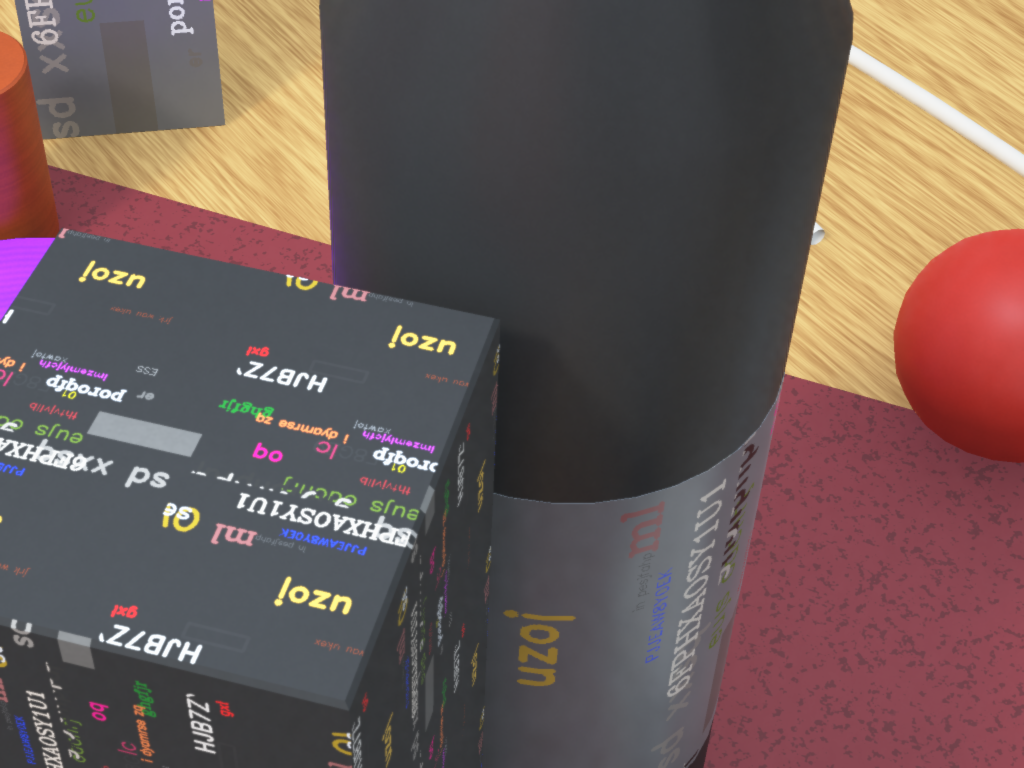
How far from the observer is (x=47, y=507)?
0.832ft

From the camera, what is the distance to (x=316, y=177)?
629mm

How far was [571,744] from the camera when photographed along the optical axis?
38.3 centimetres

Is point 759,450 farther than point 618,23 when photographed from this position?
Yes

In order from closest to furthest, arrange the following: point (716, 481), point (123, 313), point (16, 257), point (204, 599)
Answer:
1. point (204, 599)
2. point (123, 313)
3. point (716, 481)
4. point (16, 257)

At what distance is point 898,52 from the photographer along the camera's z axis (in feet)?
2.268

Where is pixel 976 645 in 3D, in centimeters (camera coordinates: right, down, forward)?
(12.7, 7.2, 49.8)

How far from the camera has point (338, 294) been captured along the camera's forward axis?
285mm

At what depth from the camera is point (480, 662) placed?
1.124ft

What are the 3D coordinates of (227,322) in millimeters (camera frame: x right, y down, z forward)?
(-44, -9, 280)

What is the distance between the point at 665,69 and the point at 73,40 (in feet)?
1.276

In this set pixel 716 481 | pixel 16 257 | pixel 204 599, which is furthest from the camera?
pixel 16 257

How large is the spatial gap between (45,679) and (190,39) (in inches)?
15.93

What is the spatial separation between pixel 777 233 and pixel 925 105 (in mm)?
388

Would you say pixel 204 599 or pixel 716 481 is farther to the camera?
pixel 716 481

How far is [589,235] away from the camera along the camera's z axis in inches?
11.01

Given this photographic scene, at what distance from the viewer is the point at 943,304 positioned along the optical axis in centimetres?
51.4

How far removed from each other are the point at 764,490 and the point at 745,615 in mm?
47

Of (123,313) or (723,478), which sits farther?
(723,478)

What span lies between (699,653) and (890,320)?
0.775 ft

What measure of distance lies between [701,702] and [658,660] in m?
0.037

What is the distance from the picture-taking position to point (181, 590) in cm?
24.4

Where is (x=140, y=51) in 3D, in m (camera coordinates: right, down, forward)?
(-0.126, -0.113, 0.617)
